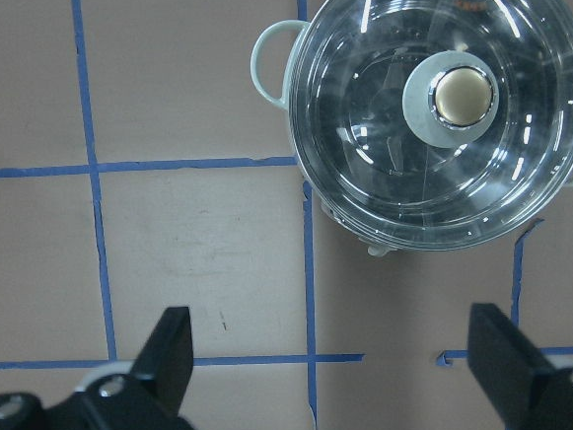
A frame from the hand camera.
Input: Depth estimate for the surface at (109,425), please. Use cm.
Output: 8.8 centimetres
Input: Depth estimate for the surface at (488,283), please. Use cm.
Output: 53.3 centimetres
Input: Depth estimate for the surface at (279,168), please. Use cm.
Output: 51.6 centimetres
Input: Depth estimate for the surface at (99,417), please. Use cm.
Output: 9.1 centimetres
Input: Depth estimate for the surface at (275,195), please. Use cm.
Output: 52.2 centimetres
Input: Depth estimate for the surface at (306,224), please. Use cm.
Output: 52.7 centimetres
